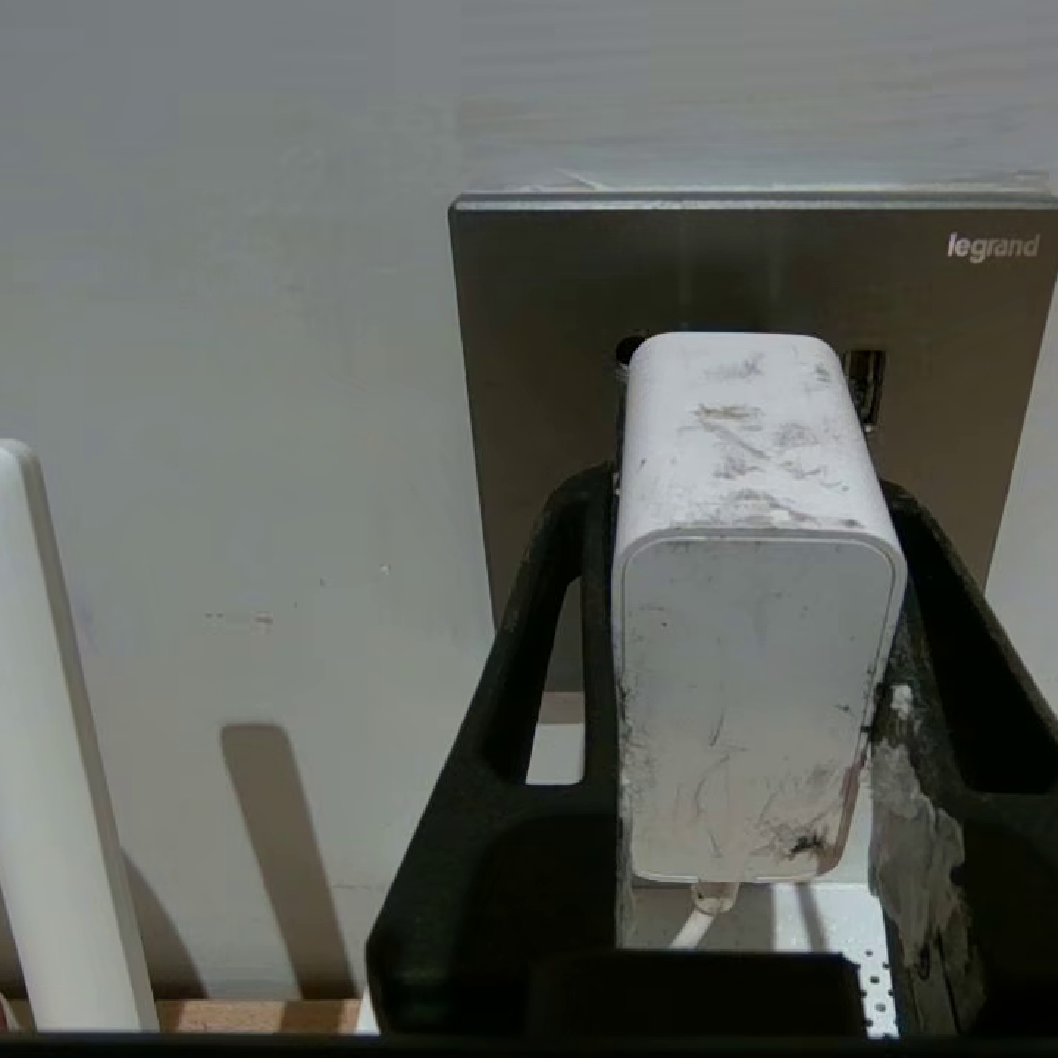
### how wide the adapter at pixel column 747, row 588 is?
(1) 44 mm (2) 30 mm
(2) 30 mm

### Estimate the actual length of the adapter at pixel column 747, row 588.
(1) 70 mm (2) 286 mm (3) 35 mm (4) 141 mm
(1) 70 mm

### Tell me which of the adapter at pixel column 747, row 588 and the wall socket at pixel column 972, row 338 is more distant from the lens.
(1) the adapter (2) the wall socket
(2) the wall socket

